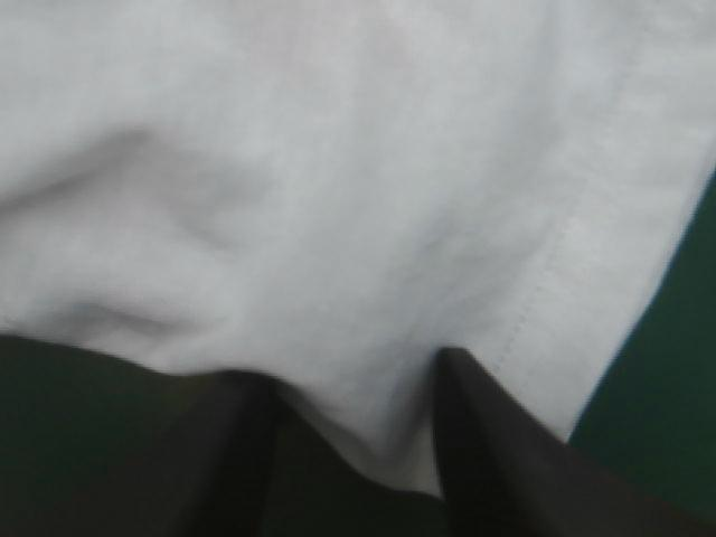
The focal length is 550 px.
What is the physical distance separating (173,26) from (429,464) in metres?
0.098

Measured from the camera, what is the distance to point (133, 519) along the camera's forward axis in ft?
0.200

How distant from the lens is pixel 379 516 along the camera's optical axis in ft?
0.398

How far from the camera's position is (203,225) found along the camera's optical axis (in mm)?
101

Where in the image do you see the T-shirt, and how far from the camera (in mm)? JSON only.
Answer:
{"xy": [336, 169], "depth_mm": 101}

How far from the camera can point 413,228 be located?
107 mm

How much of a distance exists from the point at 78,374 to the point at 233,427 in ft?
0.123

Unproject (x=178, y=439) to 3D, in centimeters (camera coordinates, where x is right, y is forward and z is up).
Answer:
(-2.5, 8.1, -2.9)

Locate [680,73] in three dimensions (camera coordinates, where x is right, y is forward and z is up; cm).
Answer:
(6.2, 10.7, 3.2)

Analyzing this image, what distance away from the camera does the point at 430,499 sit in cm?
12.0

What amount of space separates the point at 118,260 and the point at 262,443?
0.047 metres

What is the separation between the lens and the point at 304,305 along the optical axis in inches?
4.06

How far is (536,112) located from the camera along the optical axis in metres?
0.106

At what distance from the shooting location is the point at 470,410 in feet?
0.310

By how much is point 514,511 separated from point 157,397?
68 millimetres
